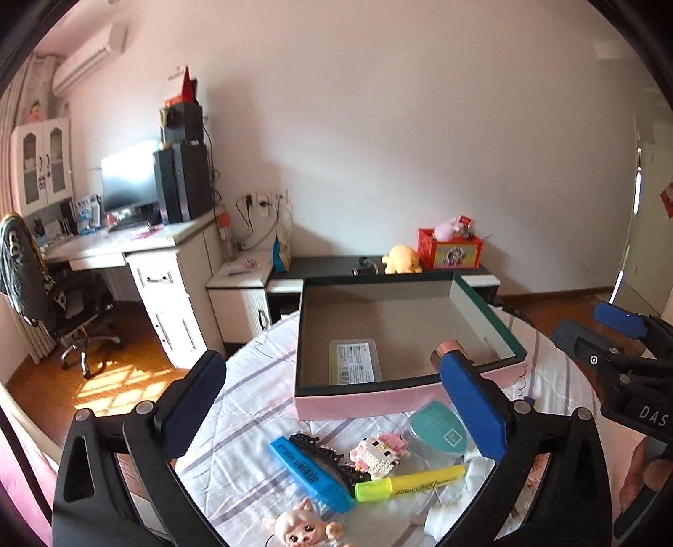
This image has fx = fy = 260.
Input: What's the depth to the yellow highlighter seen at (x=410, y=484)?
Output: 15.9 cm
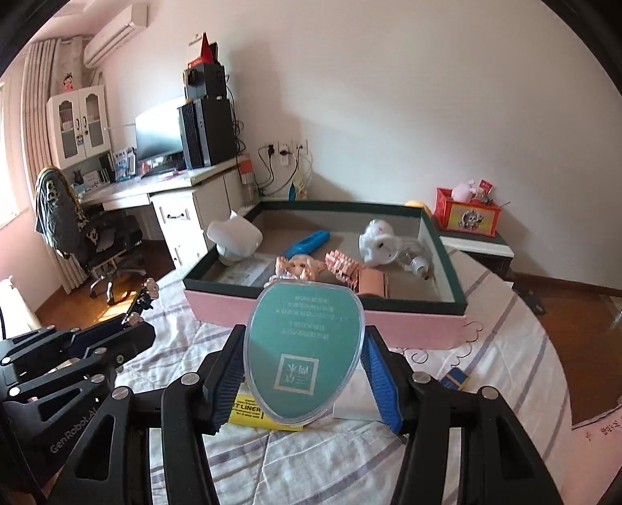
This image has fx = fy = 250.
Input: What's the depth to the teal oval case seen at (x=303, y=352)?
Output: 8.1 cm
